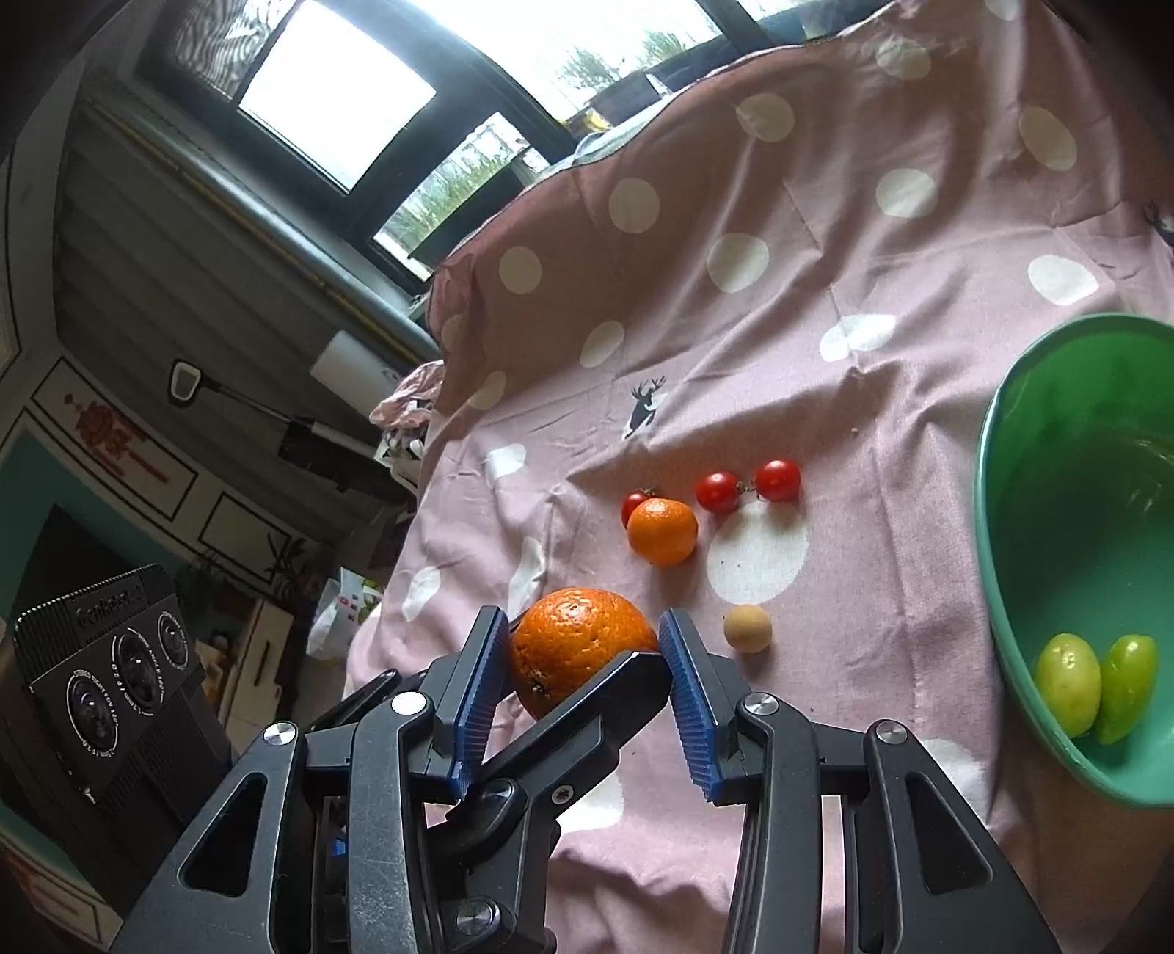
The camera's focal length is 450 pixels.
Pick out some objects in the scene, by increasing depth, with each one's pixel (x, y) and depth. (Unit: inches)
- small tan round fruit: [748, 628], 8.6 in
- red cherry tomato: [776, 481], 10.1 in
- red cherry tomato: [718, 492], 11.1 in
- white plastic bag: [343, 599], 37.6 in

